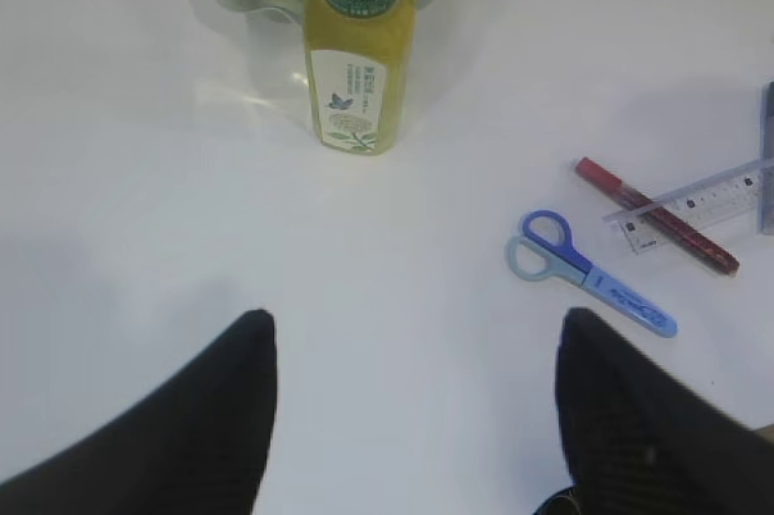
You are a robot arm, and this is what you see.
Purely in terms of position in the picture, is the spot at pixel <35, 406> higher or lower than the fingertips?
lower
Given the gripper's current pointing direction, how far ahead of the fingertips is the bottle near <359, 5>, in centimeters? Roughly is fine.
23
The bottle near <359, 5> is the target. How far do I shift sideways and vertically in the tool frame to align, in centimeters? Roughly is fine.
left by 3, up by 4
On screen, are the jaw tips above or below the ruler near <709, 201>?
below
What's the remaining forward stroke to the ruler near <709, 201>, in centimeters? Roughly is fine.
32
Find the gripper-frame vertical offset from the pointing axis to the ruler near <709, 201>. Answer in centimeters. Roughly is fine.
down by 10
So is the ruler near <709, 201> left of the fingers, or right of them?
right
